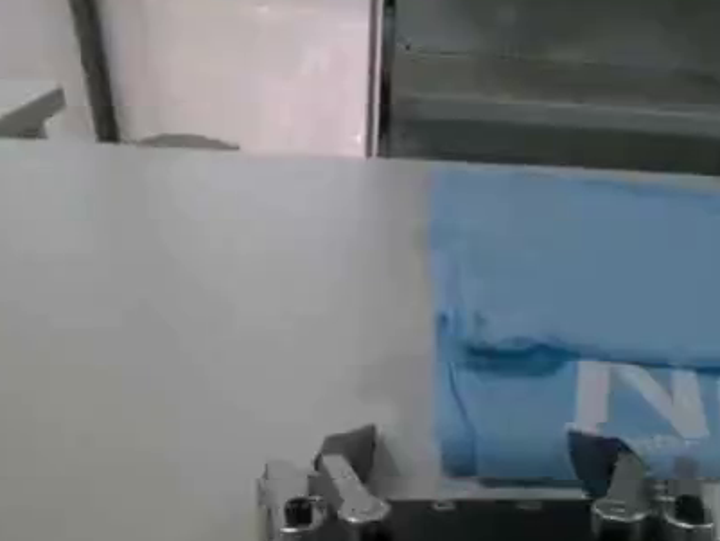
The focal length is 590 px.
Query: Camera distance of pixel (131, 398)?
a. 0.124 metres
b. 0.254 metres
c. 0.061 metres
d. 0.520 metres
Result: b. 0.254 metres
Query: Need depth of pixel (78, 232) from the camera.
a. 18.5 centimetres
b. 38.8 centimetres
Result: b. 38.8 centimetres
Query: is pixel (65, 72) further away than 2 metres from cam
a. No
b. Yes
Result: a. No
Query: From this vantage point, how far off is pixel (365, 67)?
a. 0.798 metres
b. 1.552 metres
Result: b. 1.552 metres
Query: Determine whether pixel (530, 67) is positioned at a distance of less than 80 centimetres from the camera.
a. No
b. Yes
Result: a. No
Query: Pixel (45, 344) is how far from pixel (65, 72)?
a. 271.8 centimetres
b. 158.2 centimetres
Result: b. 158.2 centimetres
